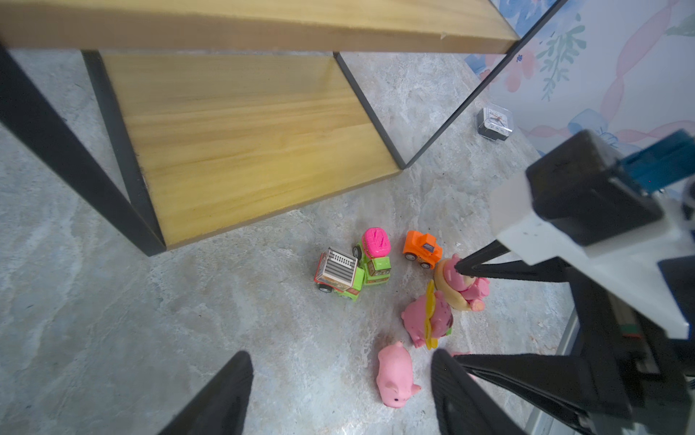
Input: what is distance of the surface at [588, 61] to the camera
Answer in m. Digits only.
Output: 0.474
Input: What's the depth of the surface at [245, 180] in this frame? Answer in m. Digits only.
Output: 0.240
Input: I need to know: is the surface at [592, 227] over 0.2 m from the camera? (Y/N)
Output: N
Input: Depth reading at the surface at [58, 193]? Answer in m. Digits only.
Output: 0.190
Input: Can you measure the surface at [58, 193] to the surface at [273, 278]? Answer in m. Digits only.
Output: 0.177
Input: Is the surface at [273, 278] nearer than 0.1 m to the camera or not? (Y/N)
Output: N
